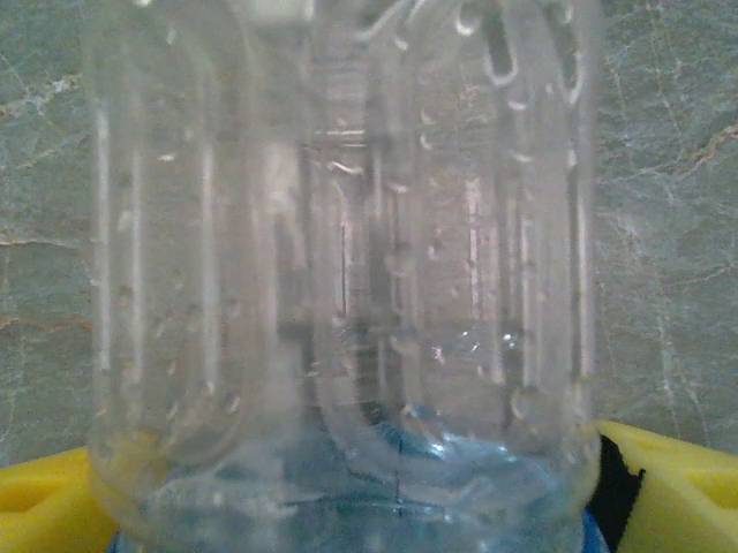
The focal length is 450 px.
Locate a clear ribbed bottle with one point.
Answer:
(347, 265)

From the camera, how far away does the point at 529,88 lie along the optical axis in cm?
9.4

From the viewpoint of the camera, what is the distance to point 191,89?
92mm

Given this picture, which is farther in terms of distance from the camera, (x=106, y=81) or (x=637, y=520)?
(x=106, y=81)

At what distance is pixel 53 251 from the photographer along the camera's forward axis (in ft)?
0.311

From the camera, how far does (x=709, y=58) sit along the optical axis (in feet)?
0.318

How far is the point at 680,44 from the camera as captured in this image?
0.097 meters

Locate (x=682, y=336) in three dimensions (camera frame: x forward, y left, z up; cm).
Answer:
(9.7, -6.9, -1.3)

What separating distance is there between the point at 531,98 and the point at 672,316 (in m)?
0.056

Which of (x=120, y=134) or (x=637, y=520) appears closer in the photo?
(x=637, y=520)

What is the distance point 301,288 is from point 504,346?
43 mm

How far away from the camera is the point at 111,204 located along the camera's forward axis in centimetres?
9.5

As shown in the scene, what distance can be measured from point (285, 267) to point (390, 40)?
51mm

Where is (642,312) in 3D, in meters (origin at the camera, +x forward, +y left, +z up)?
(0.097, -0.060, -0.008)

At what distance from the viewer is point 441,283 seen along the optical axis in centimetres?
9.2

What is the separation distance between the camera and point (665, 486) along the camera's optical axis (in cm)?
6.4
